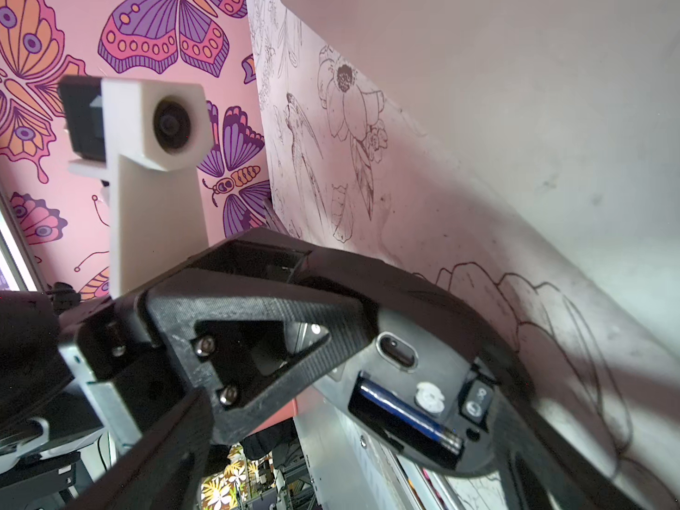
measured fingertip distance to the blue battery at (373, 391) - 0.9 inches
